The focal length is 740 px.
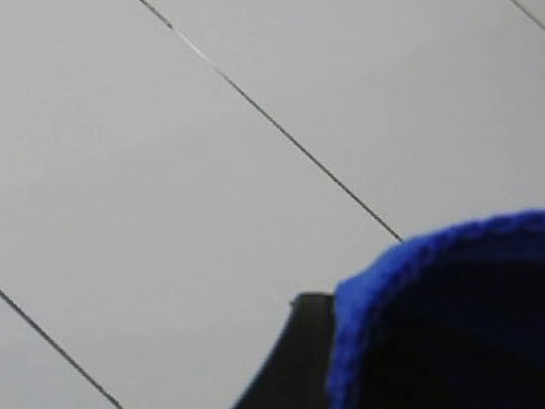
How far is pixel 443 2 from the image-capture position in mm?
968

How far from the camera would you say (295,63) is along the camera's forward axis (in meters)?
0.93

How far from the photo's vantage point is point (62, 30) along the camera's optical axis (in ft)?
2.97

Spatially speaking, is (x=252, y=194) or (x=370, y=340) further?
(x=252, y=194)

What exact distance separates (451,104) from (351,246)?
0.23m

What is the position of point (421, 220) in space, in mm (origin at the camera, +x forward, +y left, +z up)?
(911, -185, -21)

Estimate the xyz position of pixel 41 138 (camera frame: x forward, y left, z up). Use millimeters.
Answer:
(878, 265, 77)

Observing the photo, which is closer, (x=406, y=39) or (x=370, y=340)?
(x=370, y=340)

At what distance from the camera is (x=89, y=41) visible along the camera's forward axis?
90.6 cm

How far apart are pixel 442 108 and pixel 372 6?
0.17 meters

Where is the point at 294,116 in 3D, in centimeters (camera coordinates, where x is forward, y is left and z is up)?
(92.0, -2.7, 11.1)

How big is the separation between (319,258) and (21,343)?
0.34 meters

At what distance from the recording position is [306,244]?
895mm

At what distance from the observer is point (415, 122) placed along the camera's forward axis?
0.93 meters

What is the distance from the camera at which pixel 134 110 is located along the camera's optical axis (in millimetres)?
897

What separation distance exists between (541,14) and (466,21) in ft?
0.34

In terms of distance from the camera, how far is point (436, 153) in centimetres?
92.9

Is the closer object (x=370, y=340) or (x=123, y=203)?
(x=370, y=340)

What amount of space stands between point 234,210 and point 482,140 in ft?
1.09

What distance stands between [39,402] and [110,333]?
9.6cm

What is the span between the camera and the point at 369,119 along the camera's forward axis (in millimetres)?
929
